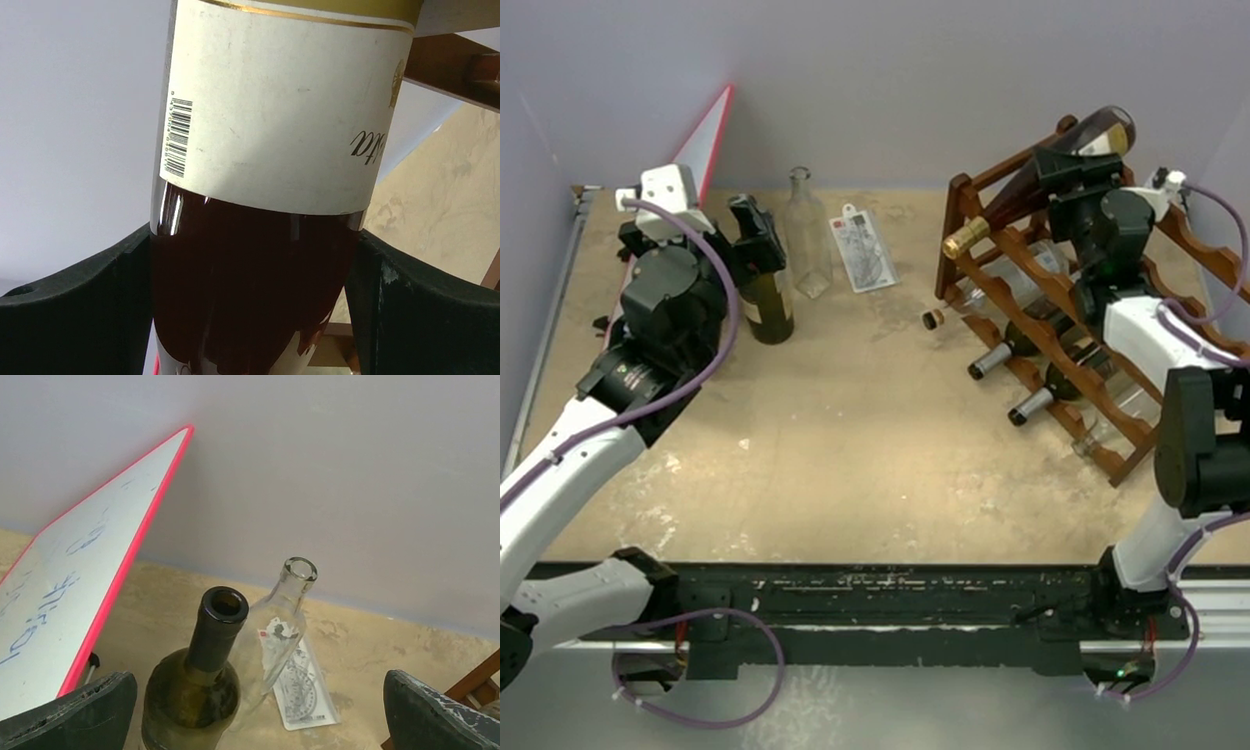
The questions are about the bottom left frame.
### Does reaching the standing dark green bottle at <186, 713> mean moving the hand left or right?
left

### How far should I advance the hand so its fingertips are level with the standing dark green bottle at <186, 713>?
6.9cm

